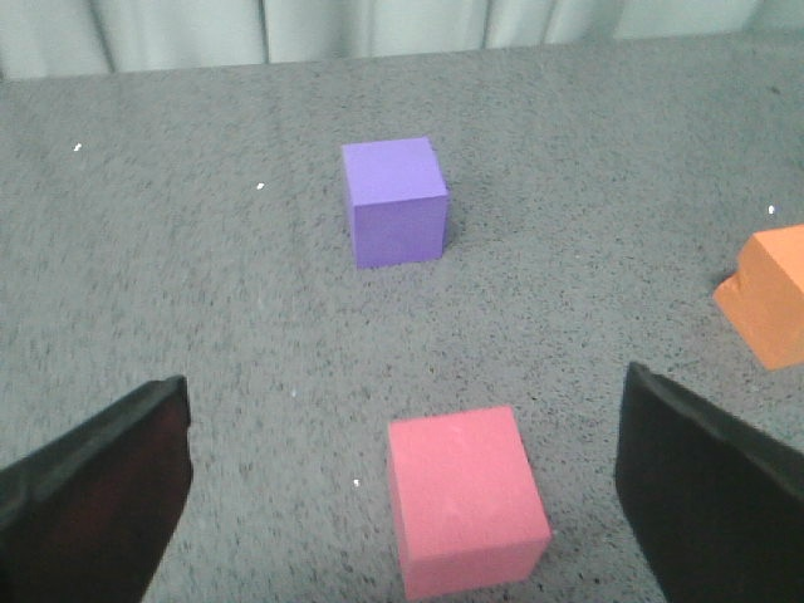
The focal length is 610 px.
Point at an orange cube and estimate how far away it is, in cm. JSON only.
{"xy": [760, 298], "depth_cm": 37.0}
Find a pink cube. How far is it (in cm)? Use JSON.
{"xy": [470, 520], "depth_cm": 25.6}
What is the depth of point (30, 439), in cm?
34.0
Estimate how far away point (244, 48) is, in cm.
58.0
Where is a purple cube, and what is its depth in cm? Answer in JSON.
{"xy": [397, 197], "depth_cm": 38.4}
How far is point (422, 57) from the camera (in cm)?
60.8
